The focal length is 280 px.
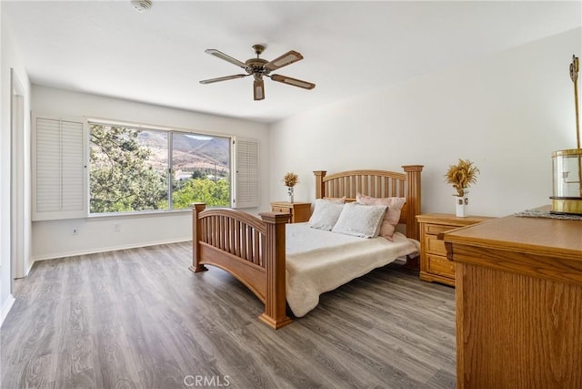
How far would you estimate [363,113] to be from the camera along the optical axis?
4.40m

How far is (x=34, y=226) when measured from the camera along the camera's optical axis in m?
3.98

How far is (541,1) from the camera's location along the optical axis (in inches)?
85.7

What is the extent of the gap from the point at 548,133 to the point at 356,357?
288 centimetres

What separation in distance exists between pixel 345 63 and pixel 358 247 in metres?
2.13

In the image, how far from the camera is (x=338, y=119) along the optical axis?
15.8 ft

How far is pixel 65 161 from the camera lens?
4.12 meters

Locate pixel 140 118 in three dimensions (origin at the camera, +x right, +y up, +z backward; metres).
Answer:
(-2.61, 1.31, -4.79)

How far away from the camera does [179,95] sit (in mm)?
4336

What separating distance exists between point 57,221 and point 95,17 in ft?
10.5

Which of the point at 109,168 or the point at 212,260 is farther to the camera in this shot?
the point at 109,168

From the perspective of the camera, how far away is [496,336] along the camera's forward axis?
2.88 ft

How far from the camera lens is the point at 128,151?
485 cm

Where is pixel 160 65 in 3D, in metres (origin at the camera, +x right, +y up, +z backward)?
(-1.53, 1.52, -3.24)

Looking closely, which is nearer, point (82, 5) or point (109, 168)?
point (82, 5)

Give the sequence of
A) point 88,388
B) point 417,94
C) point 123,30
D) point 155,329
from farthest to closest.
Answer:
point 417,94, point 123,30, point 155,329, point 88,388

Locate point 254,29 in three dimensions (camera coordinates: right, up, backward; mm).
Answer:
(-337, 1507, -2525)

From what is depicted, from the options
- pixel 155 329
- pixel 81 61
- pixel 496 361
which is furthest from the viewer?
pixel 81 61

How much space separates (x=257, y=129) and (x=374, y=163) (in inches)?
122

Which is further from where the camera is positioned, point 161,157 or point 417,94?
point 161,157

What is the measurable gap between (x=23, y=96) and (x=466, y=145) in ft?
17.3

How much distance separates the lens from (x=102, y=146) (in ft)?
15.1

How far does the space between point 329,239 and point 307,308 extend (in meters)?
1.00
